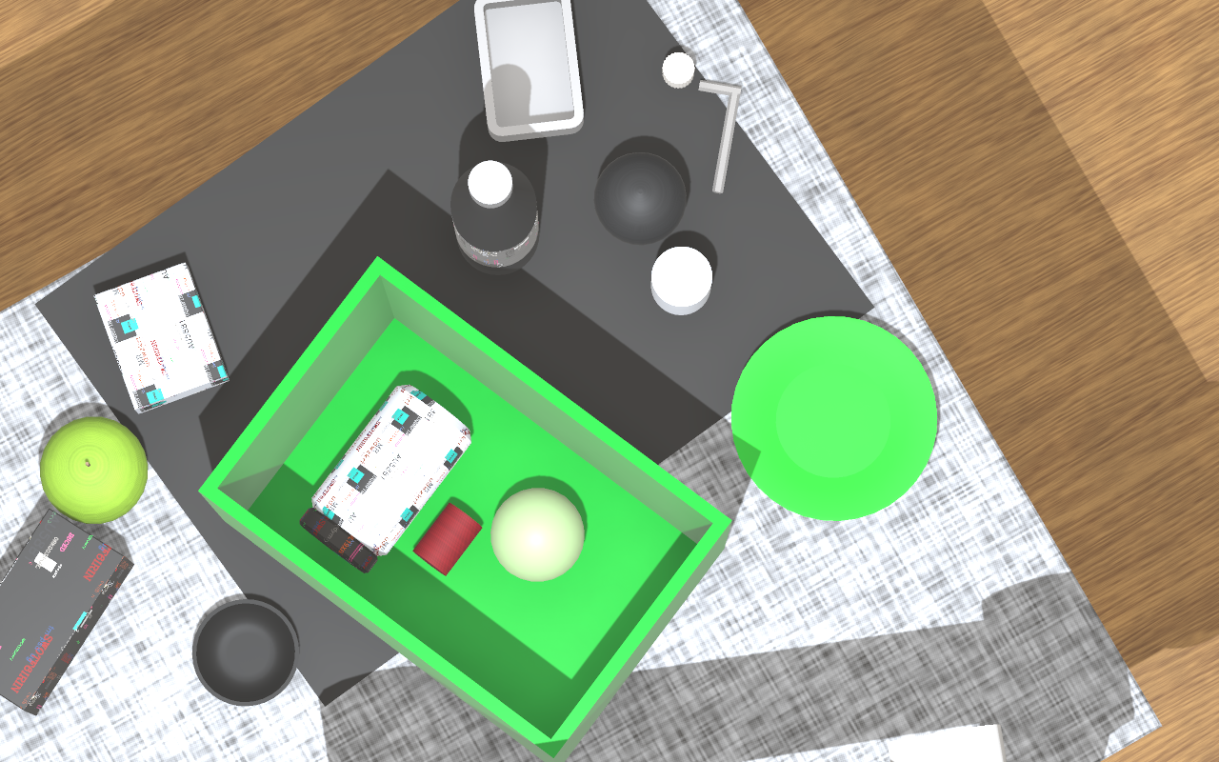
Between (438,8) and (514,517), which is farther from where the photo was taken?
(438,8)

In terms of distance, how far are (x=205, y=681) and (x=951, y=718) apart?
53.5cm

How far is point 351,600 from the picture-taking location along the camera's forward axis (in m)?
3.197

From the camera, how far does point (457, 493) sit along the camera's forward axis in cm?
342.3

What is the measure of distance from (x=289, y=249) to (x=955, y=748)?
2.488 feet

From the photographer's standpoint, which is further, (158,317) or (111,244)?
(111,244)

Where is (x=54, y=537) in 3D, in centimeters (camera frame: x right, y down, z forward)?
(-39.1, 11.1, 335.5)

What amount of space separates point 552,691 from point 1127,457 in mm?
1020

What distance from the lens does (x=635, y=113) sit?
3.460 metres

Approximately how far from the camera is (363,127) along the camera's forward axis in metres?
3.459

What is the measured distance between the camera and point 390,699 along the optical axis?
3410 millimetres

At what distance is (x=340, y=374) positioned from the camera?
3.382 meters

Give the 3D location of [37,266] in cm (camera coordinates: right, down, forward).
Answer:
(-51.7, -10.4, 430.0)

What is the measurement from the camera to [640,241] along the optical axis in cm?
340.7

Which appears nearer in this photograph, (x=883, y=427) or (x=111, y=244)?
(x=883, y=427)

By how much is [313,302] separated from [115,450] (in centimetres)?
18.9

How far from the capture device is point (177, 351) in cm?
340.9
